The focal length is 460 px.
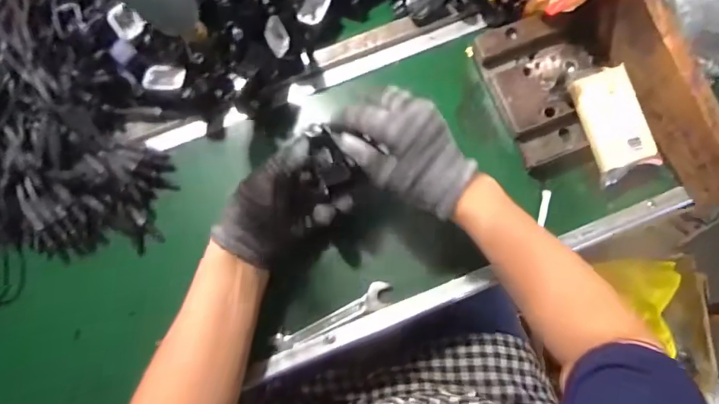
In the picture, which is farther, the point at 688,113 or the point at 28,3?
the point at 28,3

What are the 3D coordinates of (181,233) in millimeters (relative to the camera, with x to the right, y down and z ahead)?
(-186, 35, 510)

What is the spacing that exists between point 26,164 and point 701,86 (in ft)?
2.050

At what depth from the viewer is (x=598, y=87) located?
444mm

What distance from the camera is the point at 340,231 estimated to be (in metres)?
0.471

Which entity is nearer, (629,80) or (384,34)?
(629,80)

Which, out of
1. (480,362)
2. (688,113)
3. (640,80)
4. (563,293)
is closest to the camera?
(563,293)

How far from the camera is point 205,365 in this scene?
1.282ft

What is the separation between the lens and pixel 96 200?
0.495 metres

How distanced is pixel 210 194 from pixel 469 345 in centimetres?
33.3

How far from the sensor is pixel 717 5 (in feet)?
1.242

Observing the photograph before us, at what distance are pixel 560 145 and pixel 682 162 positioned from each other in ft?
0.382

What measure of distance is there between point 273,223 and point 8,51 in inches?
12.04

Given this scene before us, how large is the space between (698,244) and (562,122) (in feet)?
3.988

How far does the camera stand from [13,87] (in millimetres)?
485

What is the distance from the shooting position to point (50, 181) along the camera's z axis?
47.1cm

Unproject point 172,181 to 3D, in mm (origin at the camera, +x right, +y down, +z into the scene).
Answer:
(-192, -20, 508)

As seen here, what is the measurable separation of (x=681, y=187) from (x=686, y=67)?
12.4cm

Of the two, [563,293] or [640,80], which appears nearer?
[563,293]

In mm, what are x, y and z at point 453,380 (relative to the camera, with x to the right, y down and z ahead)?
(107, 202, 499)

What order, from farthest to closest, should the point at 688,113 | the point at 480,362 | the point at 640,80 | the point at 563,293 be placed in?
the point at 480,362, the point at 640,80, the point at 688,113, the point at 563,293

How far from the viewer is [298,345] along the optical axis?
44.9 centimetres

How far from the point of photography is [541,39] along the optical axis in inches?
19.12
